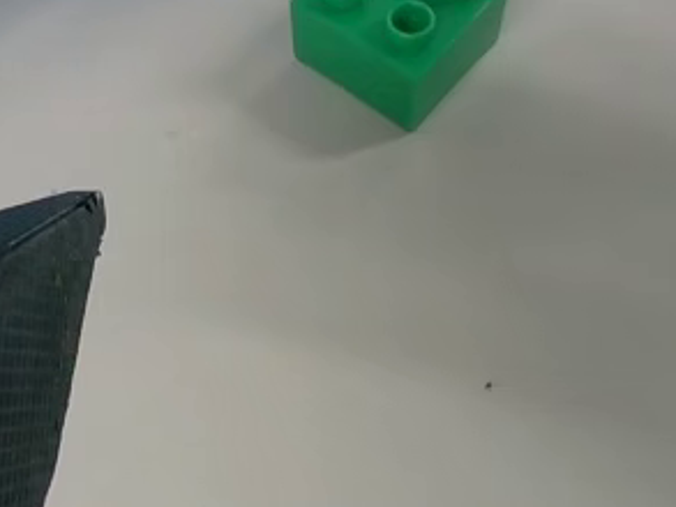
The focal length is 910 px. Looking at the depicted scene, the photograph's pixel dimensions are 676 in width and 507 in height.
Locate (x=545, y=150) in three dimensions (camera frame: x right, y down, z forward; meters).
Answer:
(0.041, -0.020, 0.179)

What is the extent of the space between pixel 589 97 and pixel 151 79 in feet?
0.302

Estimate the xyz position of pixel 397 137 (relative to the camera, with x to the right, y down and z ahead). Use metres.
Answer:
(0.012, -0.024, 0.183)

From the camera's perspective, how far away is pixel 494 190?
0.176 meters

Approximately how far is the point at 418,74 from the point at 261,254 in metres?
0.045

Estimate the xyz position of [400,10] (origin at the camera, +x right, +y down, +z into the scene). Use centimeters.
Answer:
(1.2, -4.7, 17.4)

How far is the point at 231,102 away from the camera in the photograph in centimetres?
18.9

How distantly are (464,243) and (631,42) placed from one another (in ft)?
0.196

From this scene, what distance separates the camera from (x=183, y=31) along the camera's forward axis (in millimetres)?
198

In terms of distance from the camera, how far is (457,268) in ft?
0.551

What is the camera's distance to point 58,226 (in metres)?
0.089

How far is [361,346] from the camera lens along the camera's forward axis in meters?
0.161

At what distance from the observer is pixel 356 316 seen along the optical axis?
0.539 ft

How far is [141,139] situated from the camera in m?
0.186

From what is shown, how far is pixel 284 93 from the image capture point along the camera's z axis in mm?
190

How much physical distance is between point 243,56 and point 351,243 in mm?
52

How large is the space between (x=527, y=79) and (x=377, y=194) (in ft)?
0.135
